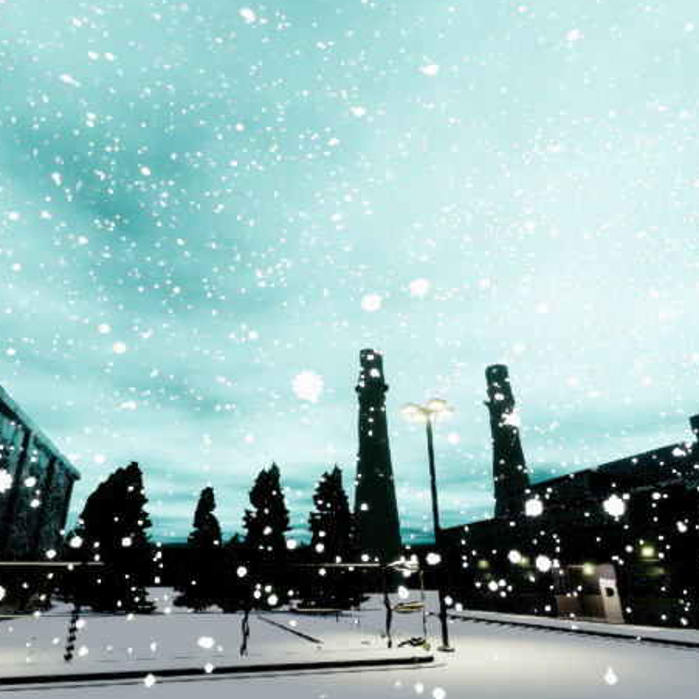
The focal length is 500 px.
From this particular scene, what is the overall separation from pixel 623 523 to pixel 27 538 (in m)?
51.9

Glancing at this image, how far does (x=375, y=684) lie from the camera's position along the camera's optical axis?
12.9 meters

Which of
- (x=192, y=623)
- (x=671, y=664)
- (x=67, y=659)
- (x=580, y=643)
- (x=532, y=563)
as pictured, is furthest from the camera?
(x=532, y=563)

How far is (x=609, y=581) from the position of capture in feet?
110

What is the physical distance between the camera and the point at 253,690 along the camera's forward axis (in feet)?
39.7

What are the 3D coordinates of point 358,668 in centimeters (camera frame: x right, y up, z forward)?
(28, -1009, 1479)

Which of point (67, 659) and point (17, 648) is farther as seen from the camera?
point (17, 648)

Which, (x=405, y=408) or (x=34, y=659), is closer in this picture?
(x=34, y=659)

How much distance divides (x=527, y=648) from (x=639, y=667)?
210 inches

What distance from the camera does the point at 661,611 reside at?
90.9 feet

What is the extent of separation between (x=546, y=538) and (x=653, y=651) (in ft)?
61.5

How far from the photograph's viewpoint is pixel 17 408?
38.7 m

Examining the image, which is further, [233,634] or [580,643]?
[233,634]

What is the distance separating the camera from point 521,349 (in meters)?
7.73

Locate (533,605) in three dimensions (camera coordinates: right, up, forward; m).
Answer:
(14.30, -20.10, 37.43)

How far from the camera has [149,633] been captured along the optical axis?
25.4 metres

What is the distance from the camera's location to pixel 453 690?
1212 centimetres

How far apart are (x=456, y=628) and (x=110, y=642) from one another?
19.3 metres

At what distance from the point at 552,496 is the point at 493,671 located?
29909 millimetres

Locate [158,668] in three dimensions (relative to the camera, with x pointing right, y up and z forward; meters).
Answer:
(-5.54, -9.33, 13.51)

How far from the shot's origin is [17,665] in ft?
46.7

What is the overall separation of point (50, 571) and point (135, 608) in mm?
17565

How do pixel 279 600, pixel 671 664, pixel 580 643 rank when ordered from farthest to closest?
pixel 279 600 → pixel 580 643 → pixel 671 664
